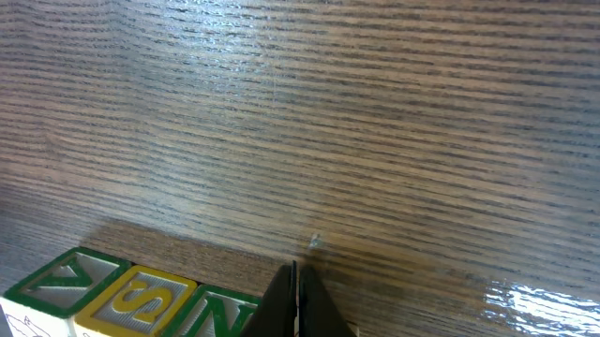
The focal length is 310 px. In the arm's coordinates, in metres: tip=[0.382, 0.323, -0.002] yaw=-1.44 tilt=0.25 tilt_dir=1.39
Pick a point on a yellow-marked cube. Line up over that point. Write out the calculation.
Yellow-marked cube: at (134, 308)
Going straight down, the gripper lands at: (301, 264)
Error right in the image ≈ -0.054 m
Error up in the image ≈ -0.015 m
Image right, in the arm's axes = (cos(yaw), sin(yaw)) = (cos(-1.44), sin(-1.44)) = (0.130, -0.991)
Image up, in the arm's axes = (-sin(yaw), cos(yaw)) = (0.991, 0.130)
Move = error right × image right + error up × image up = -0.054 × (0.130, -0.991) + (-0.015) × (0.991, 0.130) = (-0.022, 0.052) m
Target = tip + move = (0.382, 0.323) + (-0.022, 0.052) = (0.360, 0.375) m
Length of the move = √((-0.022)² + 0.052²) = 0.056 m
Already lined up (within 0.02 m)? 0.056 ≥ 0.02, so no
